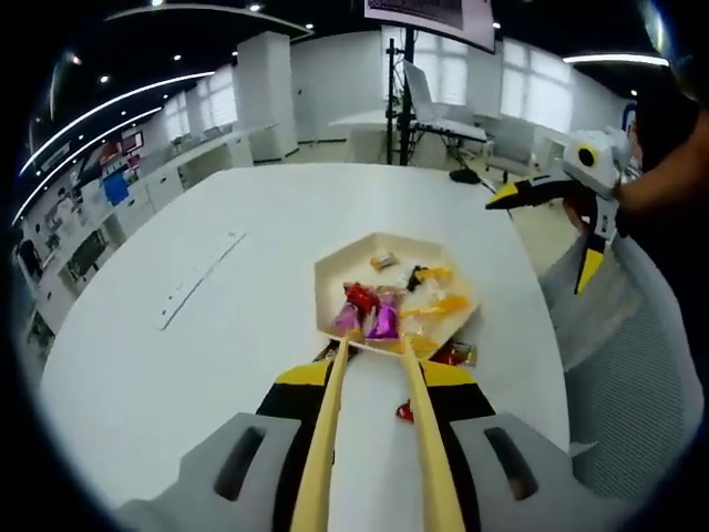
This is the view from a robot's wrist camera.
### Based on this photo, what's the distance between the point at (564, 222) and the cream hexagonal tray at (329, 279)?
2.80 meters

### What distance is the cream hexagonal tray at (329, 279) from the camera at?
0.33 meters

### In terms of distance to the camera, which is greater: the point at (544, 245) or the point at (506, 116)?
The point at (506, 116)

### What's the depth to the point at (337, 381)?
0.09 meters

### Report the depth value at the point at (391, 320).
0.26 meters

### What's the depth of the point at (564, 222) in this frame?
1.95 meters

